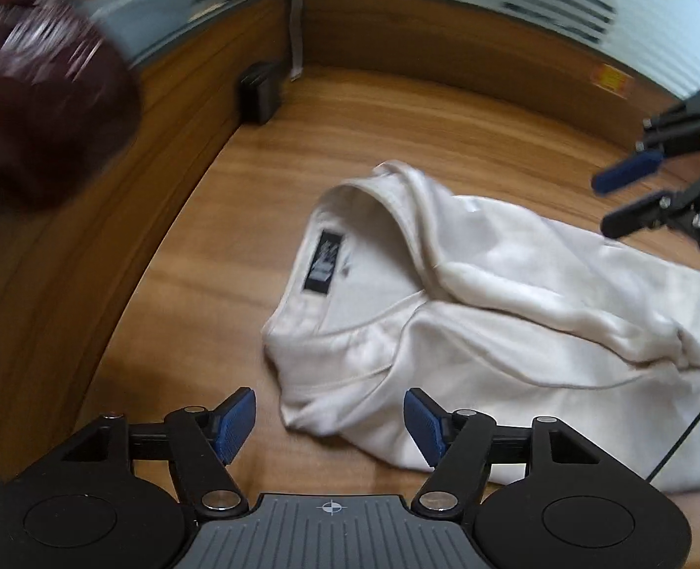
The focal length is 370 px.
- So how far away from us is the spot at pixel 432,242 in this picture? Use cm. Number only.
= 24.5
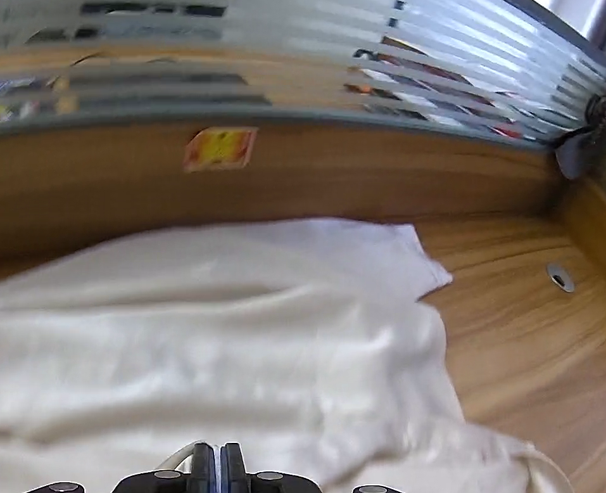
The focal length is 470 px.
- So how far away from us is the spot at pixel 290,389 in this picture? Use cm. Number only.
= 32.0
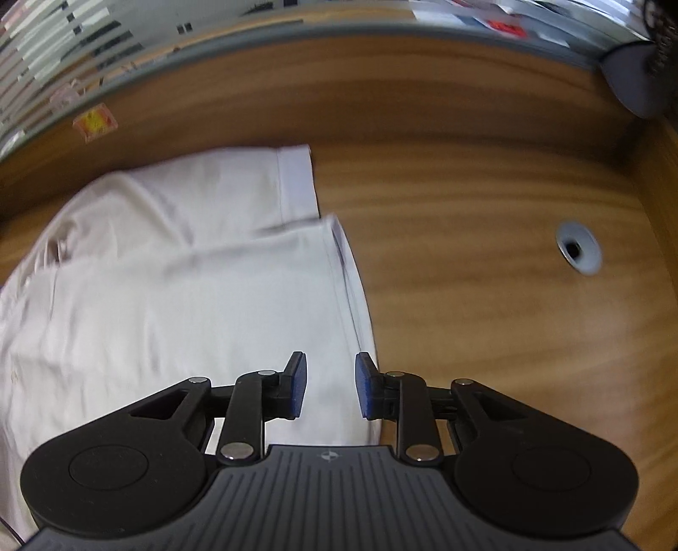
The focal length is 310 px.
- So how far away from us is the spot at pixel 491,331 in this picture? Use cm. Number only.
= 22.6
